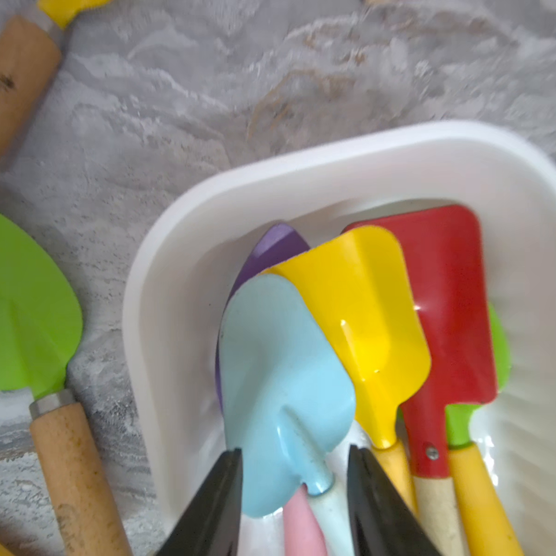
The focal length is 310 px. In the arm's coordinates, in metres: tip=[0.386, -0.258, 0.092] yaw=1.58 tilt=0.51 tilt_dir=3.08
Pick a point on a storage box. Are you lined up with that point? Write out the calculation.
Storage box: pixel (388, 140)
Spot straight below the gripper: (291, 419)
Error right in the picture ≈ 0.030 m
Error up in the picture ≈ 0.094 m
Picture right, in the arm's axes = (cos(yaw), sin(yaw)) = (cos(1.58), sin(1.58)) = (-0.009, 1.000)
Picture up, in the arm's axes = (-sin(yaw), cos(yaw)) = (-1.000, -0.009)
Move = error right * picture right + error up * picture up = 0.030 * (-0.009, 1.000) + 0.094 * (-1.000, -0.009) = (-0.094, 0.029) m
Goal = tip + move = (0.386, -0.258) + (-0.094, 0.029) = (0.292, -0.229) m
Distance to move = sqrt((-0.094)^2 + 0.029^2) = 0.098 m
Lined up (within 0.02 m)? 0.098 >= 0.02, so no
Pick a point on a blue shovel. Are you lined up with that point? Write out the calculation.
Blue shovel: pixel (281, 375)
Spot straight below the gripper: (291, 419)
Error right in the picture ≈ -0.005 m
Error up in the picture ≈ 0.016 m
Picture right, in the arm's axes = (cos(yaw), sin(yaw)) = (cos(1.58), sin(1.58)) = (-0.009, 1.000)
Picture up, in the arm's axes = (-sin(yaw), cos(yaw)) = (-1.000, -0.009)
Move = error right * picture right + error up * picture up = -0.005 * (-0.009, 1.000) + 0.016 * (-1.000, -0.009) = (-0.016, -0.005) m
Goal = tip + move = (0.386, -0.258) + (-0.016, -0.005) = (0.370, -0.263) m
Distance to move = sqrt((-0.016)^2 + (-0.005)^2) = 0.017 m
Lined up (within 0.02 m)? 0.017 < 0.02, so yes
